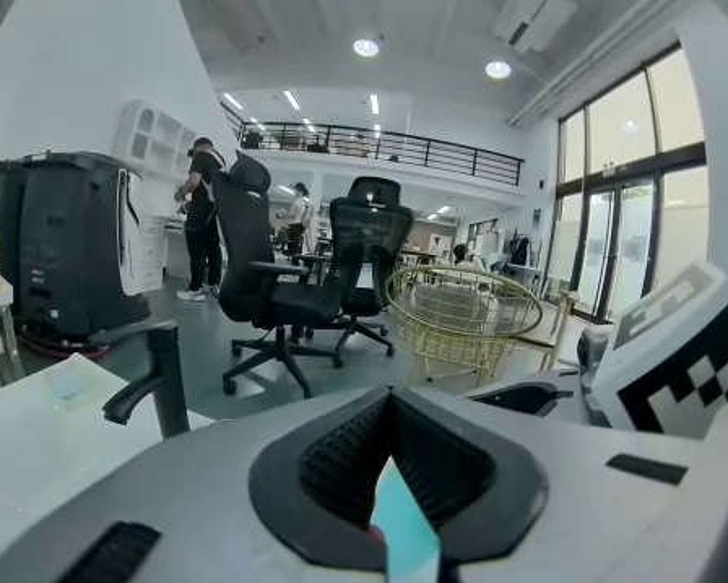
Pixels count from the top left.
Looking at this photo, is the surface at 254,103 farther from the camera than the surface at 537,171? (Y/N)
Y.
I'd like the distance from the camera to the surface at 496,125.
About 4.69 m.
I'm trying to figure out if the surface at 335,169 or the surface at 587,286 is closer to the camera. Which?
The surface at 587,286.
